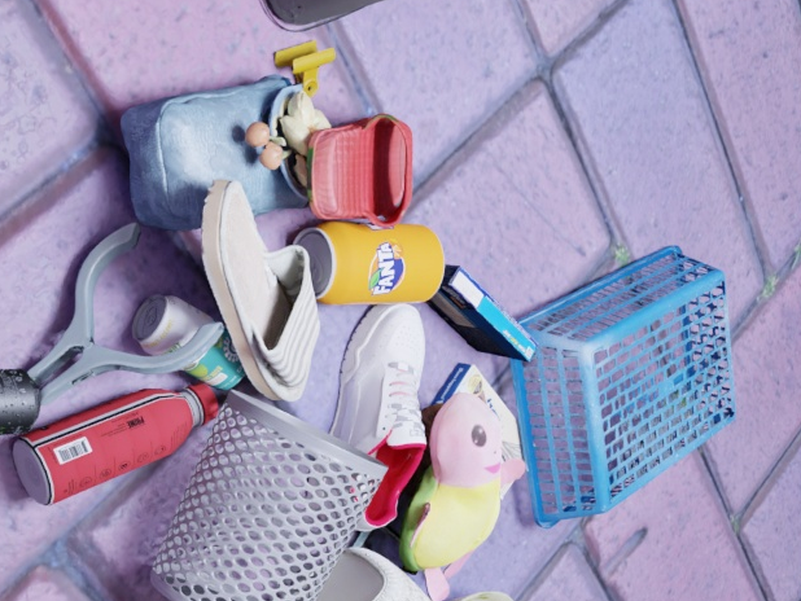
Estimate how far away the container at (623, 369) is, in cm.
143.6
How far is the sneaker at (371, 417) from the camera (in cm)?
118.7
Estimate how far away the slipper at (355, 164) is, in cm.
109.6
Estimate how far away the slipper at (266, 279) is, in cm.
103.0
